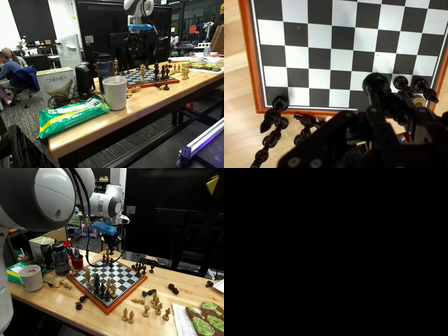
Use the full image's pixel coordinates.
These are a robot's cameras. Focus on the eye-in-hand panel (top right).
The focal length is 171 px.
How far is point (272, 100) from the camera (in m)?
0.339
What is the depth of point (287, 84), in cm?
32.5
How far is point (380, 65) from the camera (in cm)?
32.0
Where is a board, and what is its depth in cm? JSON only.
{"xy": [341, 60], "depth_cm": 31.2}
